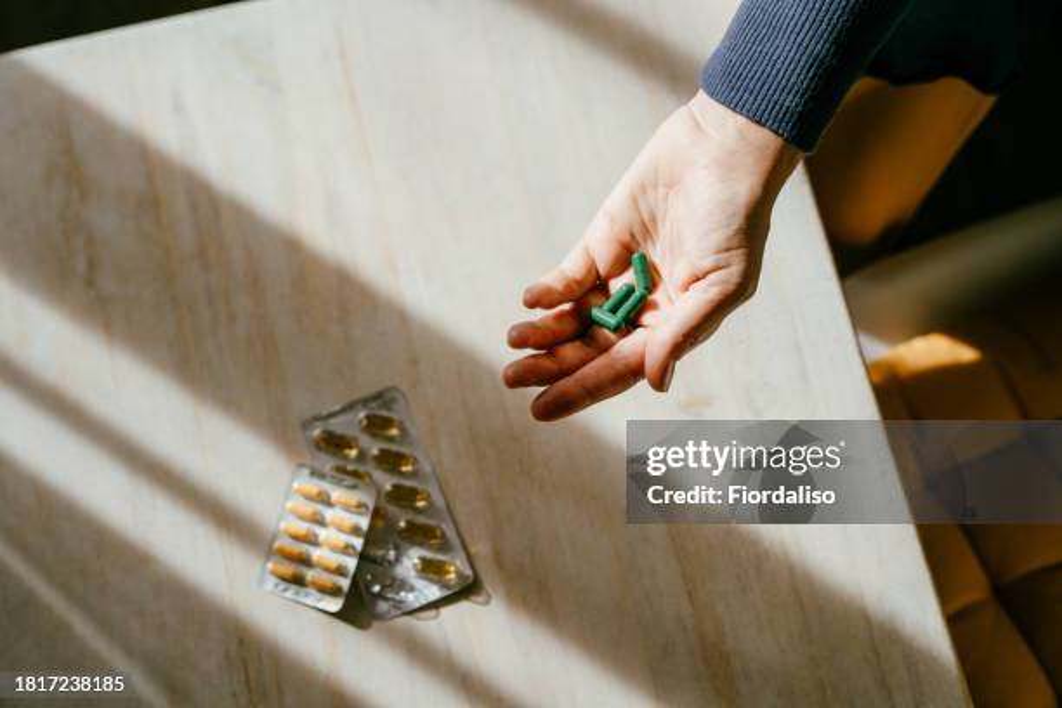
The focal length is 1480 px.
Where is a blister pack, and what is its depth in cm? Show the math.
Location: (399, 509)
Endpoints: (358, 399), (429, 603)
Span in the image = √((429 - 358)² + (603 - 399)²) = 216 px
Actual span ≈ 12.5 cm
Distance from the camera = focal length · actual span / span in the image = 1480 · 12.5 / 216 = 85.6 cm
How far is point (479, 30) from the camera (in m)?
0.909
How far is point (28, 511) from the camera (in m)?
0.866
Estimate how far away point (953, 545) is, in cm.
94.6
